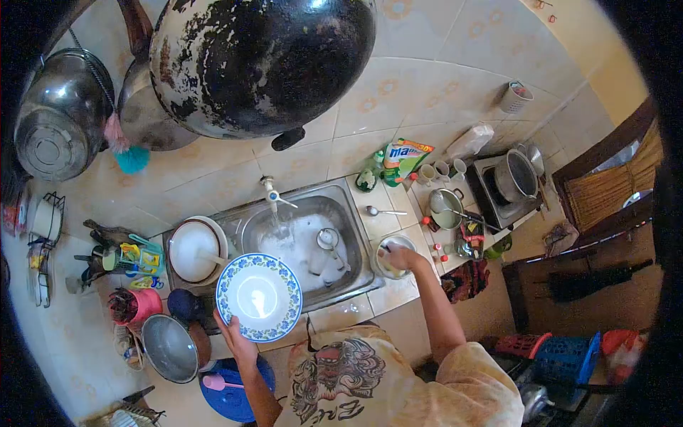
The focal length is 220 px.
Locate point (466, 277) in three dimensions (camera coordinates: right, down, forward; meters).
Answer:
(1.090, 0.520, 1.543)

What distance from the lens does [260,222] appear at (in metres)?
0.79

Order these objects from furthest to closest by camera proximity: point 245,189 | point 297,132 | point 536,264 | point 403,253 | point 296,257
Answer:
point 536,264 > point 296,257 > point 245,189 > point 403,253 > point 297,132

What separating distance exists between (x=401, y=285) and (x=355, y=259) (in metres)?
0.20

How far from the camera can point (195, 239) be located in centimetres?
58.9

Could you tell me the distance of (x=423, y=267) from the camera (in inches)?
19.08

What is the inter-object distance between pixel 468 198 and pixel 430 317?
742 millimetres

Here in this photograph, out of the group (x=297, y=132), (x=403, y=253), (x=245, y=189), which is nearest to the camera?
(x=297, y=132)

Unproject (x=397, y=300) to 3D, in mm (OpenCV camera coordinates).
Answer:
(210, 291, 687)

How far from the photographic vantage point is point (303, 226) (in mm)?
854

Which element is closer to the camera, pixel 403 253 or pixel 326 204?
pixel 403 253

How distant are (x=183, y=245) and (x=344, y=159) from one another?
1.956 feet

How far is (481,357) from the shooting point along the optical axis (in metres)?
0.26

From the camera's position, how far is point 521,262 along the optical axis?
1.51 metres

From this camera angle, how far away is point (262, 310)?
1.446 feet

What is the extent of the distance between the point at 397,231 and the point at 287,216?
0.42 metres

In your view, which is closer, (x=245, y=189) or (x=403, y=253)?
(x=403, y=253)

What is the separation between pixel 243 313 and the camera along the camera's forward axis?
1.354 feet

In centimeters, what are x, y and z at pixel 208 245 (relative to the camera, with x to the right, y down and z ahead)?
(-39.4, 9.6, 59.1)

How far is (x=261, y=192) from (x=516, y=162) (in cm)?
113.7

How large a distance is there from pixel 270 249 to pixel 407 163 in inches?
23.44

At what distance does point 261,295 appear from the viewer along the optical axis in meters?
0.45
